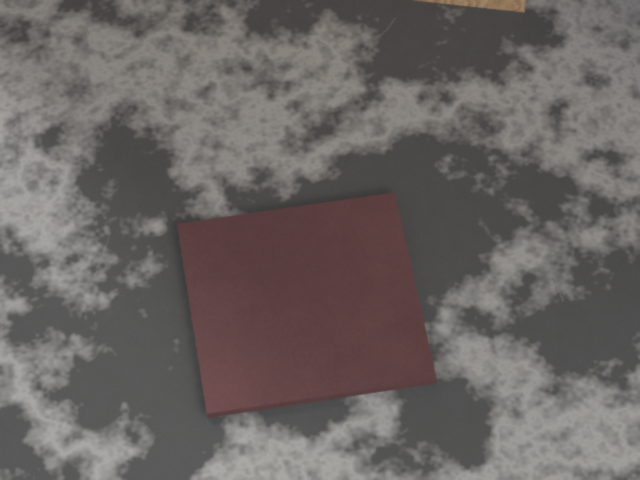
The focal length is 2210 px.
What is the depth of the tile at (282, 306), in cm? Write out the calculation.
Physical size ≈ 7.5 cm
Edge pixels: (192, 320), (415, 287)
Size in pixels = √((415 - 192)² + (320 - 287)²) = 225 px
Distance from the camera = focal length · physical size / size in pixels = 2210 · 7.5 / 225 = 73.7 cm
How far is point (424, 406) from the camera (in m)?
0.710
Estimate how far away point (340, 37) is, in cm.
79.6
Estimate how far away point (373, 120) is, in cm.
77.4
